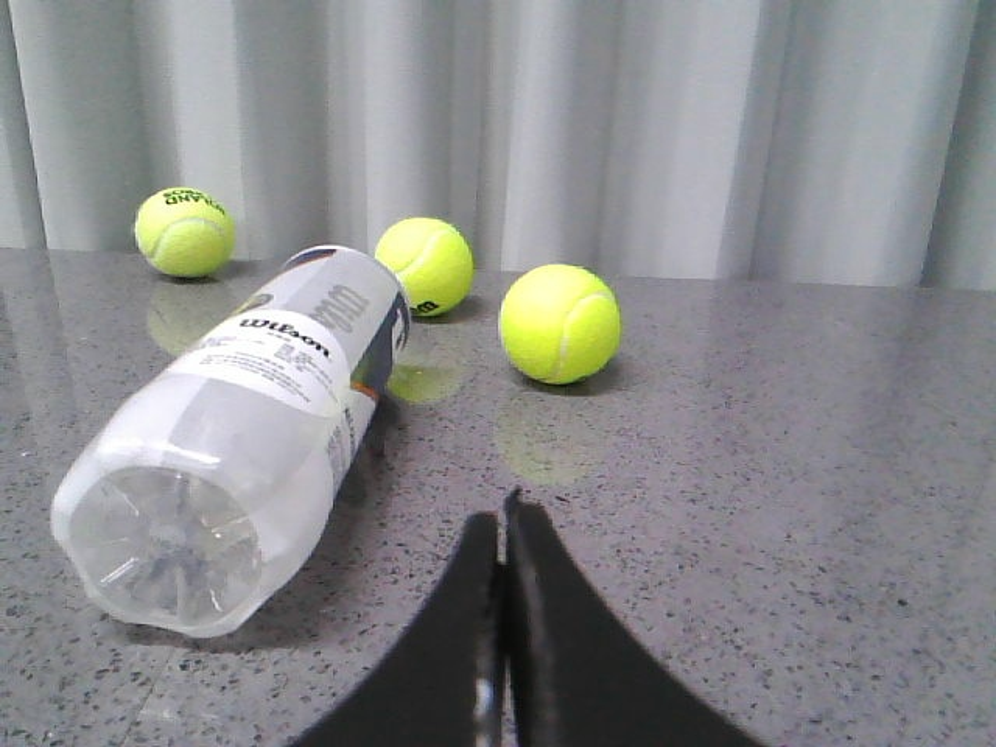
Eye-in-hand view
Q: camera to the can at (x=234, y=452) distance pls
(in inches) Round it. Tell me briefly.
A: In this image, the depth of the can at (x=234, y=452) is roughly 9in.
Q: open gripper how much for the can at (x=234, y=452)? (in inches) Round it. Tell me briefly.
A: Width-wise, the can at (x=234, y=452) comes in at 3in.
